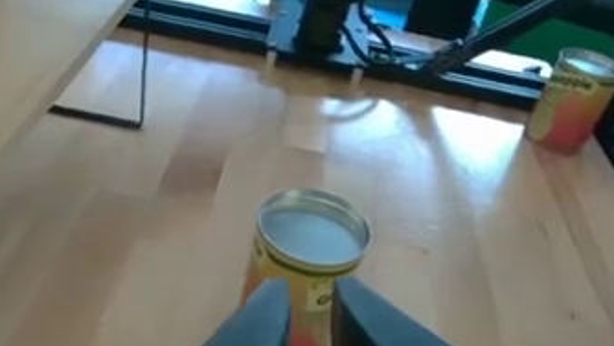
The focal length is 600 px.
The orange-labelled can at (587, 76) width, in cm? ~6.1 cm
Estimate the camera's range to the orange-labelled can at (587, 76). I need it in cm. ~61.2 cm
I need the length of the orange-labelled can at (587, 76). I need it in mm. ~110 mm
